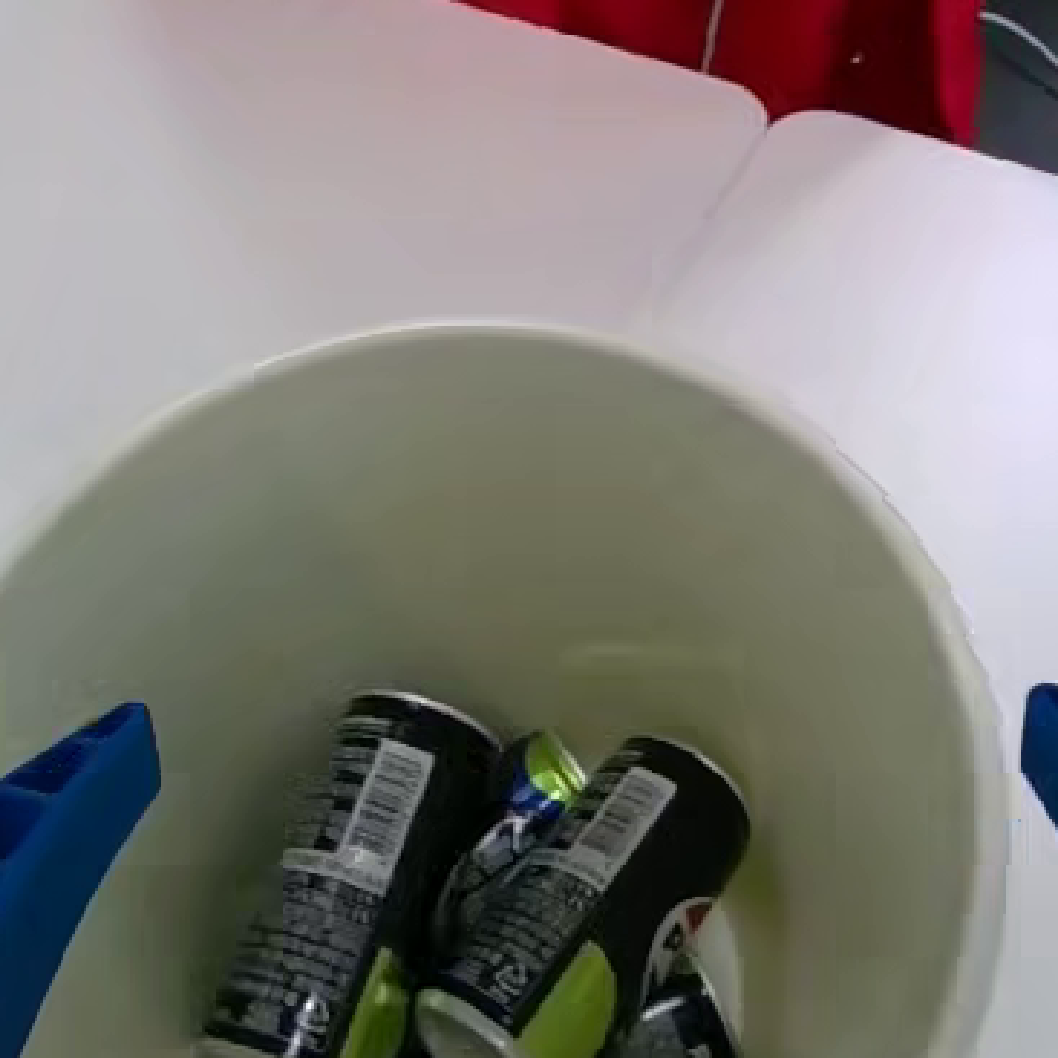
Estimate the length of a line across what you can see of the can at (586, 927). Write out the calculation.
Actual size ~ 5.2 cm
Edge pixels: (505, 875), (665, 978)
Apparent size = sqrt((665 - 505)**2 + (978 - 875)**2) = 190 px
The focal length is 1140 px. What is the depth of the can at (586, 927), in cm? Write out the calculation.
Depth = focal length * actual size / apparent size = 1140 * 5.2 / 190 = 31.2 cm
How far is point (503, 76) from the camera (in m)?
0.714
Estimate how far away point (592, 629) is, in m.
0.337
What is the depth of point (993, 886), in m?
0.191
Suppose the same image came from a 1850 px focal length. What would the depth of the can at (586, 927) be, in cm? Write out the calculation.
Depth = focal length * actual size / apparent size = 1850 * 5.2 / 190 = 50.6 cm
